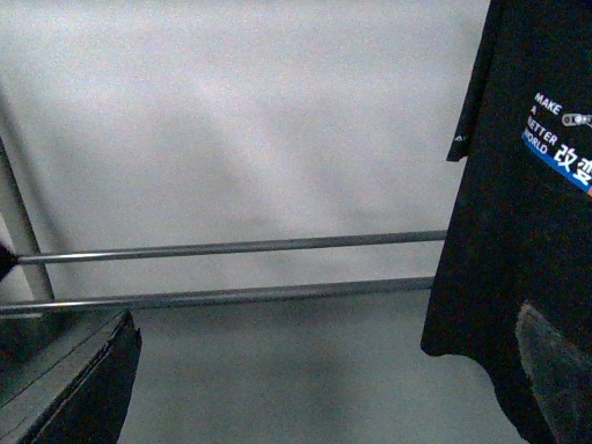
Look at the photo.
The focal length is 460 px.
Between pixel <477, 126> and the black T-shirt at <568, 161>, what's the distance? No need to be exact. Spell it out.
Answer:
one hundred fifty-six millimetres
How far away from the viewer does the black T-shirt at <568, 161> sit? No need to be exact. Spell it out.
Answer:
five hundred ninety-one millimetres
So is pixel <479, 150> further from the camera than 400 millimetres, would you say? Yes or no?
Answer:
yes
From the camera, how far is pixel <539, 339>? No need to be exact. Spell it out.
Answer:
ninety-four millimetres
